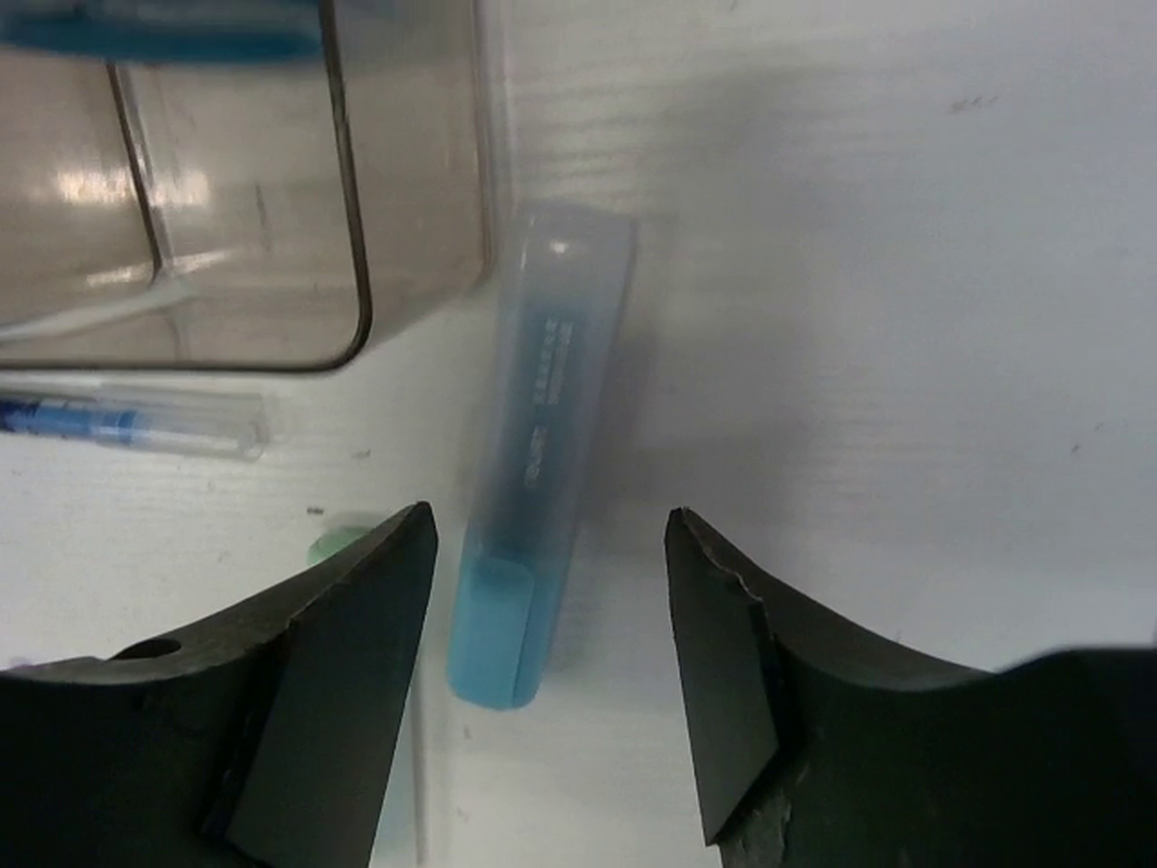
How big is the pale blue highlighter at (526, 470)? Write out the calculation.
True span ~ 11.5 cm
Opposite edges: (478, 703), (581, 207)
Span in the image = sqrt((581 - 478)**2 + (703 - 207)**2) = 507 px
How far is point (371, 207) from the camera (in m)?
0.146
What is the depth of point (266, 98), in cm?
14.1
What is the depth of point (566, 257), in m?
0.141
